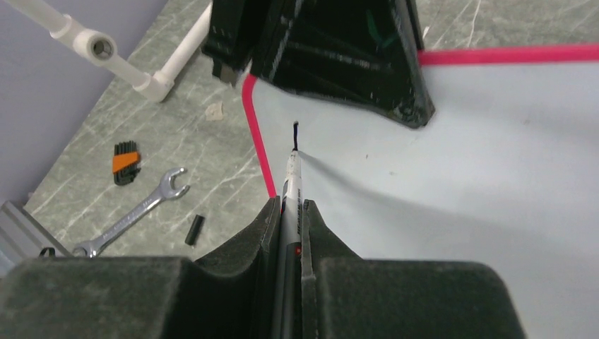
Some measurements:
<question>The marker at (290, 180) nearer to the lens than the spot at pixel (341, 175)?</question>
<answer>Yes.</answer>
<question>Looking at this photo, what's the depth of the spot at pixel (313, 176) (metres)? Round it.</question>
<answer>0.20 m.</answer>
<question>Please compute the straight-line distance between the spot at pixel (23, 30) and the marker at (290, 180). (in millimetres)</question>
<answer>581 mm.</answer>
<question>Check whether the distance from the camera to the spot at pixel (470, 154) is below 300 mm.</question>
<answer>Yes.</answer>
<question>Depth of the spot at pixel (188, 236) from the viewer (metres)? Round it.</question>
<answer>0.42 m.</answer>
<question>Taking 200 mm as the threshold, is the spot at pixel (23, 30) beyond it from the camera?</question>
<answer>Yes.</answer>
